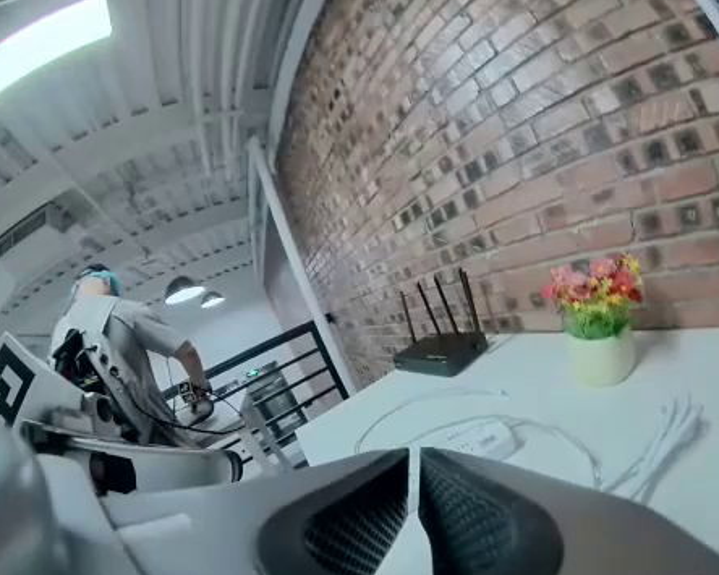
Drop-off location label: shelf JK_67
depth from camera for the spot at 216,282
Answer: 188.9 inches
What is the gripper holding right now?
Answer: Nothing that can be seen
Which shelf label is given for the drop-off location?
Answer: JK_67
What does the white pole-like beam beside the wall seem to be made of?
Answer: It seems to be made of painted metal.
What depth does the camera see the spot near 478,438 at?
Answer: 10.1 inches
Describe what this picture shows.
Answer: A gripper reaches toward a white table with a black router, white cables and a pot of colorful flowers beside a brick wall, while a person stands near some equipment on the left.
